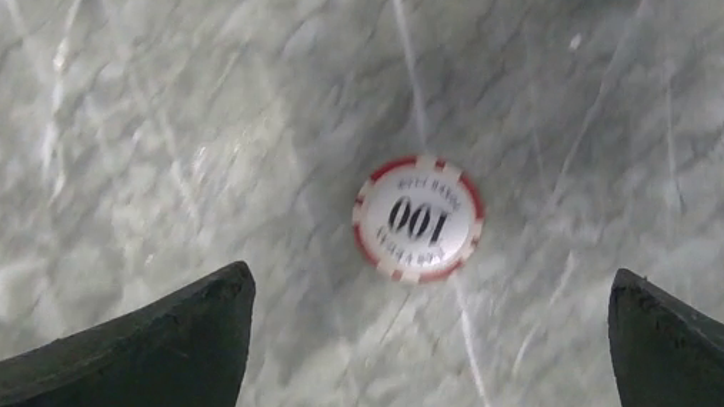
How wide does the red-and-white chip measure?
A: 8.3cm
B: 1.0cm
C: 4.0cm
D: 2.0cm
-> C
